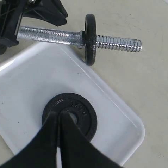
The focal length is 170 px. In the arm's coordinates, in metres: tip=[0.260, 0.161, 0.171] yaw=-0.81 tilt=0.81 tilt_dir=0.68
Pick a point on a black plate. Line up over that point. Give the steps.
Black plate: pixel (87, 118)
Going straight down, the gripper lands at: (49, 144)
Error right in the image ≈ 0.061 m
Error up in the image ≈ 0.041 m
Image right, in the arm's axes = (cos(yaw), sin(yaw)) = (cos(-0.81), sin(-0.81)) = (0.689, -0.724)
Image up, in the arm's axes = (-sin(yaw), cos(yaw)) = (0.724, 0.689)
Move = error right × image right + error up × image up = 0.061 × (0.689, -0.724) + 0.041 × (0.724, 0.689) = (0.072, -0.016) m
Goal = tip + move = (0.260, 0.161) + (0.072, -0.016) = (0.332, 0.145) m
Distance to move = √(0.072² + (-0.016)²) = 0.074 m
Lined up before moving (within 0.02 m)? 0.074 ≥ 0.02, so no
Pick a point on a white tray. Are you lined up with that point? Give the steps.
White tray: pixel (20, 91)
Going straight down, the gripper lands at: (49, 144)
Error right in the image ≈ -0.054 m
Error up in the image ≈ 0.085 m
Image right, in the arm's axes = (cos(yaw), sin(yaw)) = (cos(-0.81), sin(-0.81)) = (0.689, -0.724)
Image up, in the arm's axes = (-sin(yaw), cos(yaw)) = (0.724, 0.689)
Move = error right × image right + error up × image up = -0.054 × (0.689, -0.724) + 0.085 × (0.724, 0.689) = (0.024, 0.098) m
Goal = tip + move = (0.260, 0.161) + (0.024, 0.098) = (0.284, 0.259) m
Distance to move = √(0.024² + 0.098²) = 0.101 m
Lined up (within 0.02 m)? 0.101 ≥ 0.02, so no
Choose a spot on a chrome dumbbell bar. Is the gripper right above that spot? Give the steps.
Chrome dumbbell bar: pixel (48, 34)
Going straight down, the gripper lands at: (49, 144)
Error right in the image ≈ -0.011 m
Error up in the image ≈ 0.171 m
Image right, in the arm's axes = (cos(yaw), sin(yaw)) = (cos(-0.81), sin(-0.81)) = (0.689, -0.724)
Image up, in the arm's axes = (-sin(yaw), cos(yaw)) = (0.724, 0.689)
Move = error right × image right + error up × image up = -0.011 × (0.689, -0.724) + 0.171 × (0.724, 0.689) = (0.116, 0.126) m
Goal = tip + move = (0.260, 0.161) + (0.116, 0.126) = (0.376, 0.287) m
Distance to move = √(0.116² + 0.126²) = 0.171 m
Lined up (within 0.02 m)? 0.171 ≥ 0.02, so no
